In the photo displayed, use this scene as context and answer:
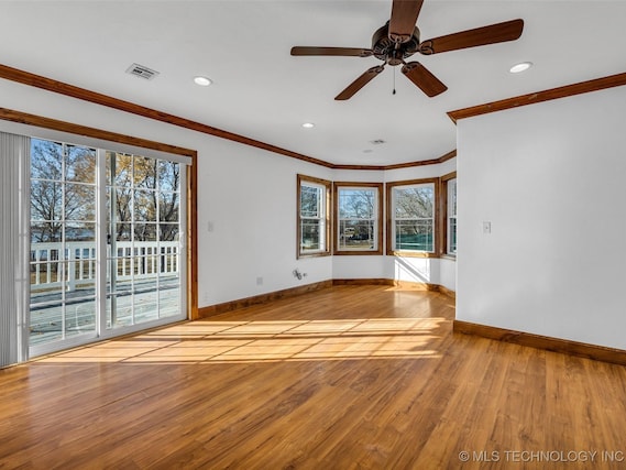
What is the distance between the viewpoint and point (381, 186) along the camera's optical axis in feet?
23.7

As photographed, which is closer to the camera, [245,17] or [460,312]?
[245,17]

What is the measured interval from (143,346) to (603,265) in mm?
4438

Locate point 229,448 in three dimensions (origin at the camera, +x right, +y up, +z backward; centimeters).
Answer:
(-47, -121, -196)

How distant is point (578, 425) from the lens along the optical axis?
219 cm

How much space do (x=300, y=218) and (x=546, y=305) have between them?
400 cm

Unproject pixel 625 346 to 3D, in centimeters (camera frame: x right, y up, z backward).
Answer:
(273, -97, -309)

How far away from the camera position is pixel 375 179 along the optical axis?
23.7 ft

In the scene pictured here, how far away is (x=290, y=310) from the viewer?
5047 millimetres

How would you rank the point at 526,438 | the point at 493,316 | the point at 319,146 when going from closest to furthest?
the point at 526,438
the point at 493,316
the point at 319,146

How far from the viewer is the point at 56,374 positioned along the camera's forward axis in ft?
9.32

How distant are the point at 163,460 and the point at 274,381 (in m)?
1.04

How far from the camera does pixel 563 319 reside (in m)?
3.39

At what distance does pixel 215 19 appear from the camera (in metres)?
2.23

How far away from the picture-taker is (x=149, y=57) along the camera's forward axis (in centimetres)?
272

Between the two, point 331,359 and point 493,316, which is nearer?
point 331,359

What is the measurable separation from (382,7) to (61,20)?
2.06 metres

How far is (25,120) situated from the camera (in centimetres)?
302

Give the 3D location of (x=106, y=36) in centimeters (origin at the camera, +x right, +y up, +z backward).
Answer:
(-145, 139, -243)

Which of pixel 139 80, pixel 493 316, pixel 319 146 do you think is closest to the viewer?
pixel 139 80

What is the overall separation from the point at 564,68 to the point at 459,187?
4.84 feet

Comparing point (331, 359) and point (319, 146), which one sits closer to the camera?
point (331, 359)

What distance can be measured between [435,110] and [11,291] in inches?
176
